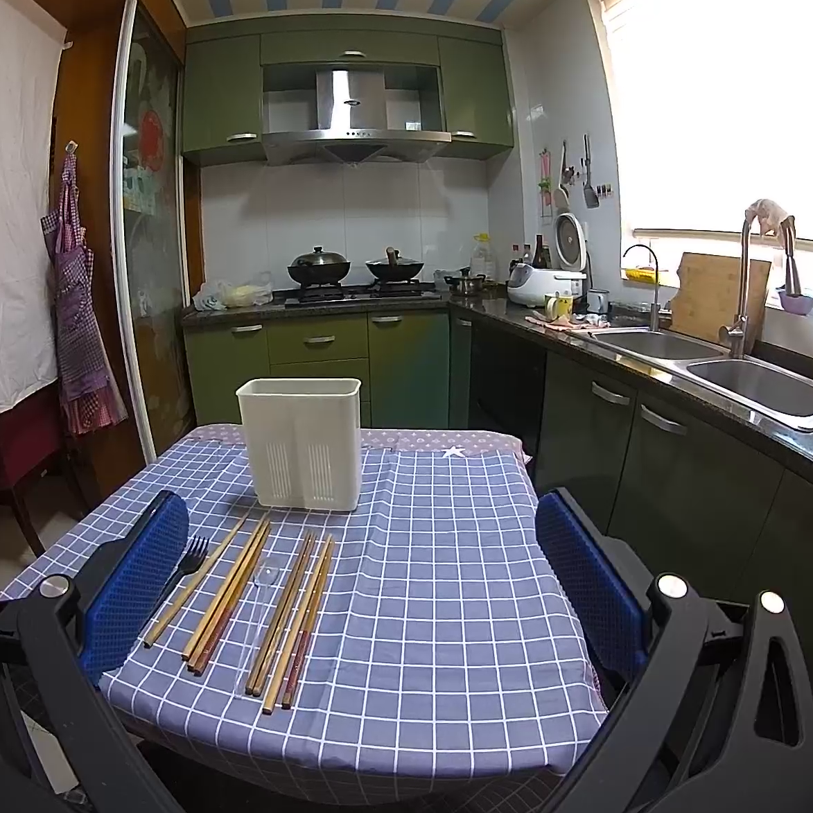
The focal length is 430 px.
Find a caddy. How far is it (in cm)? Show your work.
Location: (301, 448)
Endpoints: (298, 378), (298, 508)
Apparent size = 508 - 378 = 130 px
Actual size ~ 16.7 cm
Distance from the camera = focal length * actual size / apparent size = 430 * 16.7 / 130 = 55.2 cm
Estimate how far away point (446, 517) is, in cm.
49.7
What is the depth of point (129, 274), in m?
1.365
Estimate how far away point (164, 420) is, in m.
1.660
